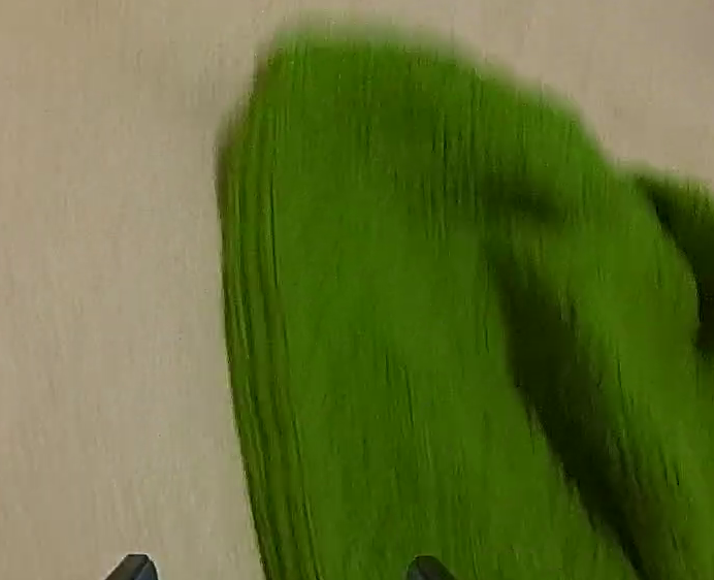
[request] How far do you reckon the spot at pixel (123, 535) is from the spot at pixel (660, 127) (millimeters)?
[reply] 558
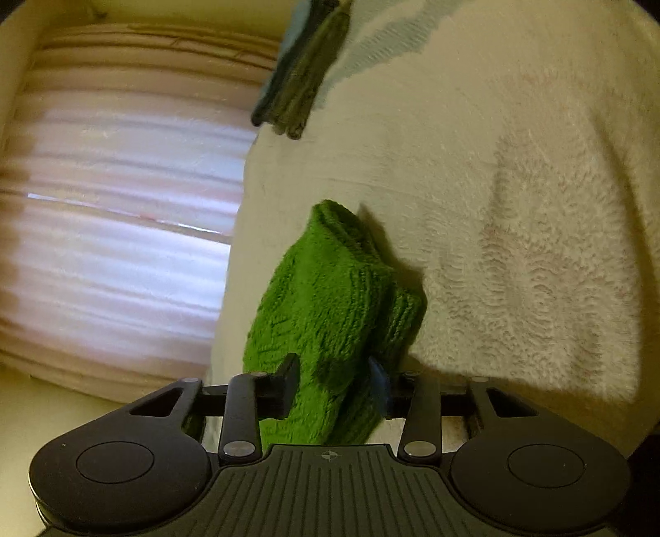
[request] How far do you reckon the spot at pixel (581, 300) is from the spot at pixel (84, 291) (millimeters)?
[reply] 2228
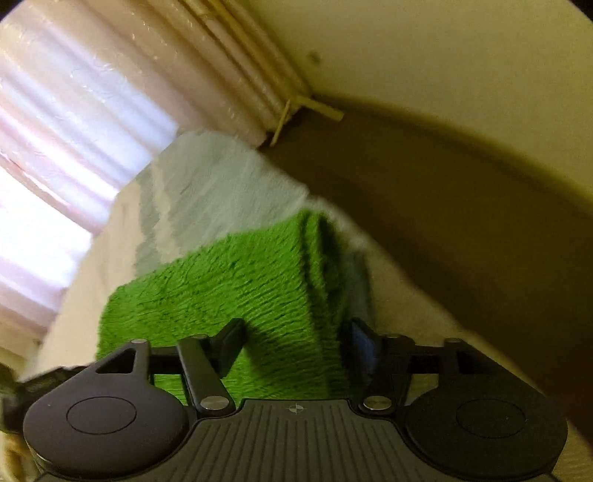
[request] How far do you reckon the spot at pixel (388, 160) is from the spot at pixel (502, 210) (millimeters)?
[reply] 543
